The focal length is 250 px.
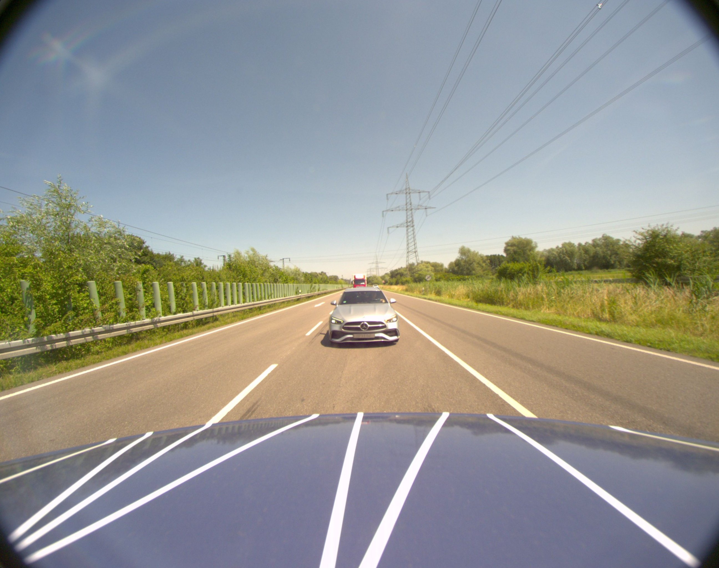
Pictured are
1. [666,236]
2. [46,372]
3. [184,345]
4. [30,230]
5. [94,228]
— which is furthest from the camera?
[666,236]

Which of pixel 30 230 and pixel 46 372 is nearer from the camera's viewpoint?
pixel 46 372

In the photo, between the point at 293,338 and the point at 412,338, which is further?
the point at 293,338

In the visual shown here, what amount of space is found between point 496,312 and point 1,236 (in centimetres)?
1813

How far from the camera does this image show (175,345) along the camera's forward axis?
787 cm

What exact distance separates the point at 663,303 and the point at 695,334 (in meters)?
1.04

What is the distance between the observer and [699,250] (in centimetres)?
1301

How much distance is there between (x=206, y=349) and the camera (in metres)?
7.24

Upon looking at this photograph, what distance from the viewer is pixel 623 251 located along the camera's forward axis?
15823mm

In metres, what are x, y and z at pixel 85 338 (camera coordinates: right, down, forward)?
(-6.59, 1.23, 6.04)

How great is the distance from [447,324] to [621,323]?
17.0 ft

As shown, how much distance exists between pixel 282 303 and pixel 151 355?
1642 cm

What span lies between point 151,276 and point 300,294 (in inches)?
612

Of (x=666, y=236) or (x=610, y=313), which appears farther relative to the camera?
(x=666, y=236)

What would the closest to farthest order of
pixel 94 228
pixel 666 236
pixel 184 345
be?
pixel 184 345, pixel 94 228, pixel 666 236

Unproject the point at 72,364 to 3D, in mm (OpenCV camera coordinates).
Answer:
(-6807, 1841, 5968)

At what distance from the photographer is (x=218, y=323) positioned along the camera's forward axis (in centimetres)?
1176

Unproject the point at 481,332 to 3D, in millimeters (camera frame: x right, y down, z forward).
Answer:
(3881, 1463, 8152)

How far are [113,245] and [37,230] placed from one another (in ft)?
6.19

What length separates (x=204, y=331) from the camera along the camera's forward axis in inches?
398

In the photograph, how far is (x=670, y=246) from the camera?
551 inches

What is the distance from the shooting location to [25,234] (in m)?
8.24

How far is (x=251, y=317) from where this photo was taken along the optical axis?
14.2 metres
